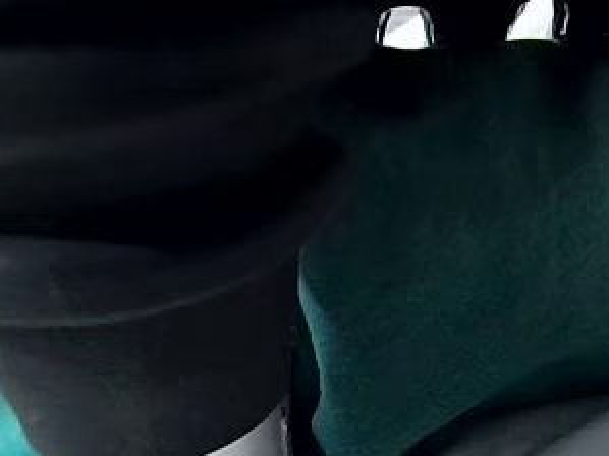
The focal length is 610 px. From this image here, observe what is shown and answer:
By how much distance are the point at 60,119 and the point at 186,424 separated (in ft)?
0.10

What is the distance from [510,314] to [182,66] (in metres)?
0.06

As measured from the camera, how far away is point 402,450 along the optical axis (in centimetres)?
9.0

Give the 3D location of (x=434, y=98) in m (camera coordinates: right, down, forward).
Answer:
(0.016, -0.015, 0.076)

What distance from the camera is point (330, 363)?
0.08 m

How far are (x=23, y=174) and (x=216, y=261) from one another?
16mm

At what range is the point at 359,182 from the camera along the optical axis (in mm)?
70

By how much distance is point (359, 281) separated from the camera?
0.245 ft

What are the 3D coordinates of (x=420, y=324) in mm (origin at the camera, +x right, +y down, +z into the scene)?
(16, 13, 80)

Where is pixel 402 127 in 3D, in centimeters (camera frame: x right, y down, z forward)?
(1.2, -1.2, 7.4)

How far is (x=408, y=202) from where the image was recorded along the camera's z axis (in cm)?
7.4

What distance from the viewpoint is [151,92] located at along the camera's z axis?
0.158 feet

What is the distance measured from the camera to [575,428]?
9.9 cm

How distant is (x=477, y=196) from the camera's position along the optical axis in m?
0.08

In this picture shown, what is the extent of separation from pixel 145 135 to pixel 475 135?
43 mm

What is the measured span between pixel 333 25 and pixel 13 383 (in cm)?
4.4

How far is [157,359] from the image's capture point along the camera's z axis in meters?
0.06
